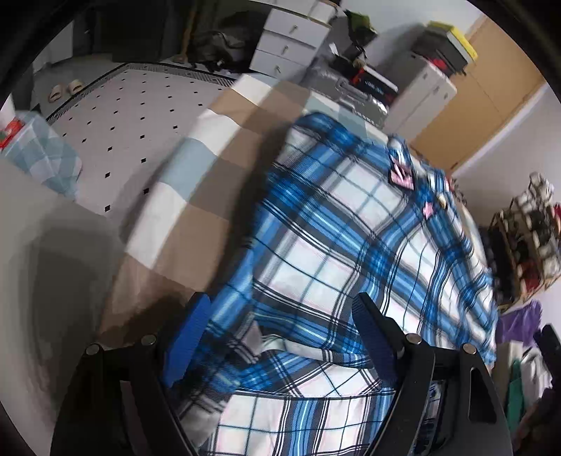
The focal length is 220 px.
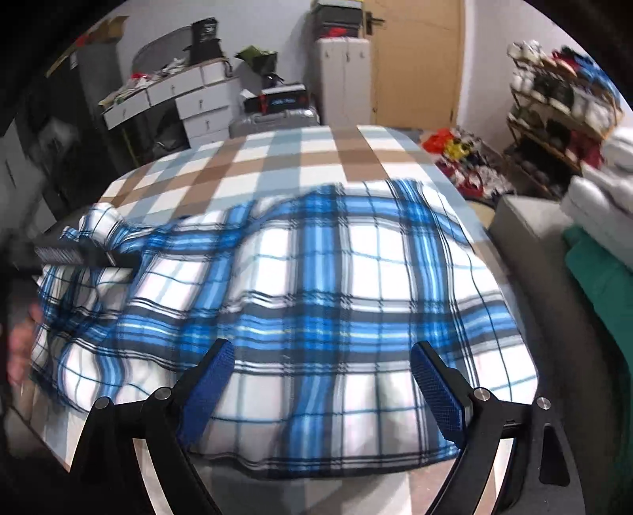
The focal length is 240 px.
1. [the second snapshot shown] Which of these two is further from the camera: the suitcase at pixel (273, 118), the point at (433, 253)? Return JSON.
{"answer": "suitcase at pixel (273, 118)"}
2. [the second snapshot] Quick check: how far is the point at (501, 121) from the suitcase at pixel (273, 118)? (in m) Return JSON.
{"answer_m": 1.372}
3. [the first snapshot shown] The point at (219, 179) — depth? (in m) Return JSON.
{"answer_m": 0.173}
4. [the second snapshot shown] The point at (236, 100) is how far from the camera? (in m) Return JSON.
{"answer_m": 1.098}
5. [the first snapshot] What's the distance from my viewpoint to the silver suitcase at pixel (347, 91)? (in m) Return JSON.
{"answer_m": 0.802}
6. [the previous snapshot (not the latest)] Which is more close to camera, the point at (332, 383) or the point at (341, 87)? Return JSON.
{"answer": "point at (332, 383)"}
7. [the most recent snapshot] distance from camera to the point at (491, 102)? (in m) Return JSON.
{"answer_m": 1.049}
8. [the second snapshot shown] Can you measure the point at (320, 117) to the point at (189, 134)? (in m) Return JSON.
{"answer_m": 0.787}
